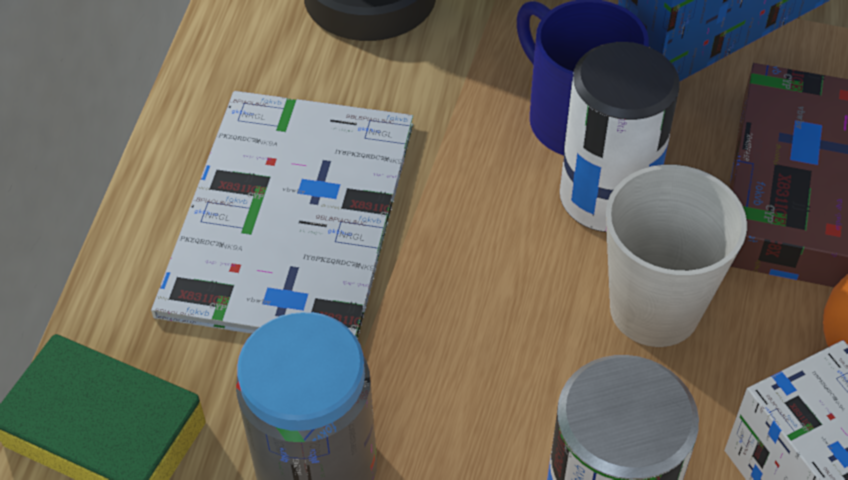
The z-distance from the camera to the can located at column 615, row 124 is 81.5 cm.
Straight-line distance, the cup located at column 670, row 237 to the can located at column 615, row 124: 8.9 cm.
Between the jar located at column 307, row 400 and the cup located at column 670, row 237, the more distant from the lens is the cup.
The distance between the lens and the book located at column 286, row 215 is 90.5 cm.
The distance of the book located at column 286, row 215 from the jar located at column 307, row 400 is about 24.0 cm.
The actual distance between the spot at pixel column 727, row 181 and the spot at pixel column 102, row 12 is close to 65.5 cm.
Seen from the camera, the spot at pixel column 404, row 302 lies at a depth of 87.2 cm.
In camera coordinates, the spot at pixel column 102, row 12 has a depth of 128.2 cm.
